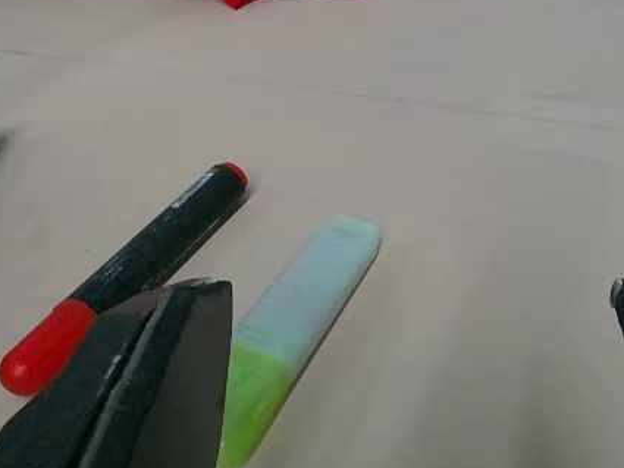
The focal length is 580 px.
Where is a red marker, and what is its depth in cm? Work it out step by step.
Location: (153, 256)
Endpoints: (6, 386), (244, 174)
Size in pixels = sqrt((244 - 6)^2 + (386 - 174)^2) = 319 px
True size ≈ 11.9 cm
Depth = focal length * true size / size in pixels = 580 * 11.9 / 319 = 21.6 cm
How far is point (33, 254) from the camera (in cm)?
23.3
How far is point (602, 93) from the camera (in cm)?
34.4
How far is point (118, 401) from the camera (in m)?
0.060
